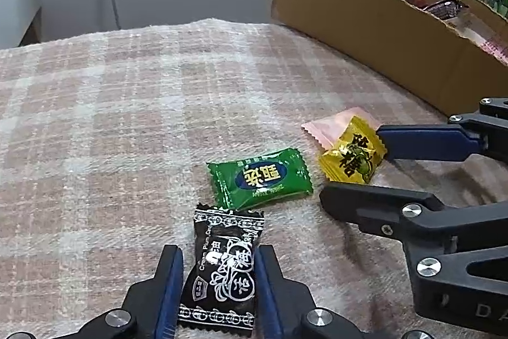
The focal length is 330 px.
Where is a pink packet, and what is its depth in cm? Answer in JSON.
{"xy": [328, 128], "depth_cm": 17.2}
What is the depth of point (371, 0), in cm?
18.1
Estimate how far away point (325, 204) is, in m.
0.142
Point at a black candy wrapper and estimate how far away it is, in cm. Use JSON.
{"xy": [217, 299], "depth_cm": 11.2}
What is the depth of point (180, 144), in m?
0.160
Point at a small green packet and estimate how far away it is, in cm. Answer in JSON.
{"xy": [280, 174], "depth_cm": 14.8}
